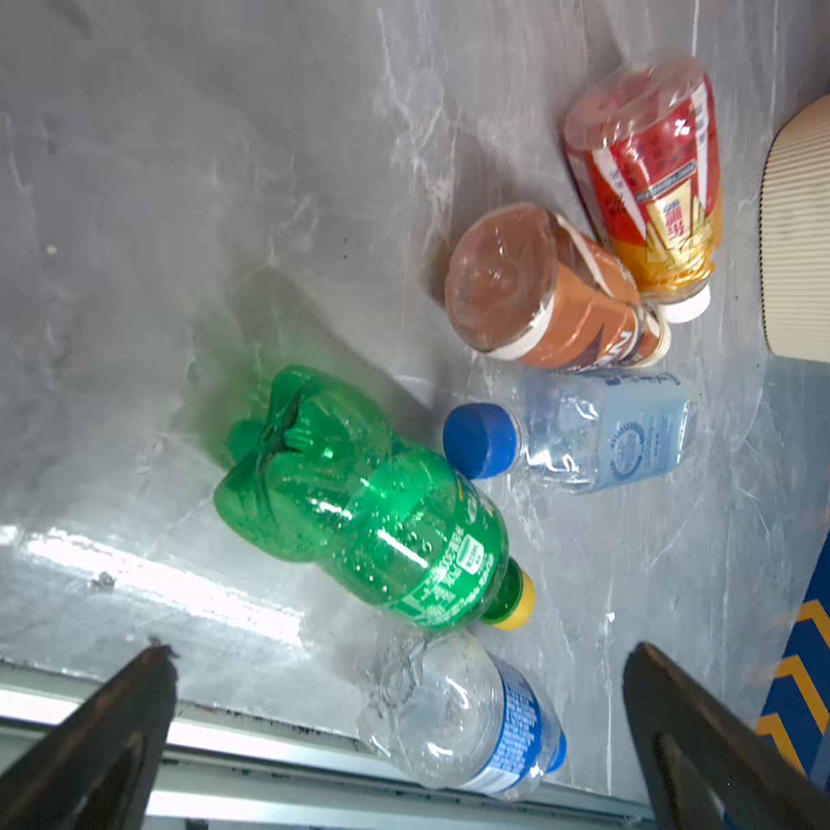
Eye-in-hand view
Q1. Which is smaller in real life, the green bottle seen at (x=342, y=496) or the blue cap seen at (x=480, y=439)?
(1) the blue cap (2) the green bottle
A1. 1

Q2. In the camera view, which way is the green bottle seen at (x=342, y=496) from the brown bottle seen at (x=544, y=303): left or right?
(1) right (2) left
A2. 2

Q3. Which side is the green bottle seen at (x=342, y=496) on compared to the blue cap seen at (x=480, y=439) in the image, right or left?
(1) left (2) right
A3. 1

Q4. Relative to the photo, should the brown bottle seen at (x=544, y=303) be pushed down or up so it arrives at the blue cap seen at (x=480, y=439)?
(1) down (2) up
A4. 1

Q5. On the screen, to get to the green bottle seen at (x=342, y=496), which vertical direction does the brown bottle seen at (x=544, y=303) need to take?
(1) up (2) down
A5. 2

